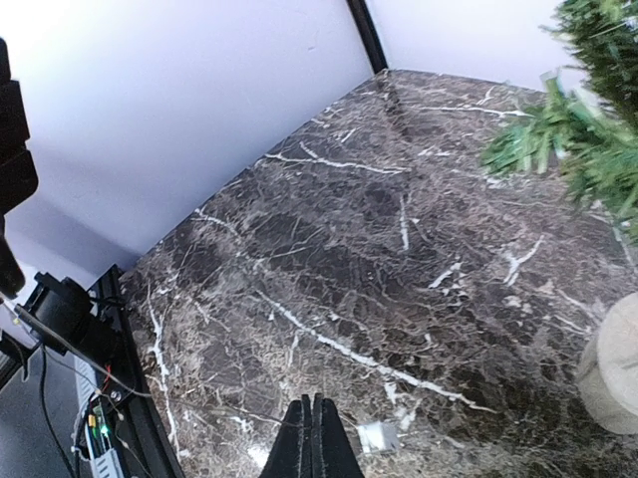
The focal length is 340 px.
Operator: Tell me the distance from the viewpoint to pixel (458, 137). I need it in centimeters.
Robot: 43 cm
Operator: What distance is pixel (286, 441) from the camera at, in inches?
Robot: 3 in
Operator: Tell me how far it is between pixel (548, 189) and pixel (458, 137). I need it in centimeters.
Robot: 16 cm
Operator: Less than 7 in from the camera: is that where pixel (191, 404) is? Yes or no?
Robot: no
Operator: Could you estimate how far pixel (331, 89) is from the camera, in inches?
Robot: 28 in
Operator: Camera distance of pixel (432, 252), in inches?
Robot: 13 in
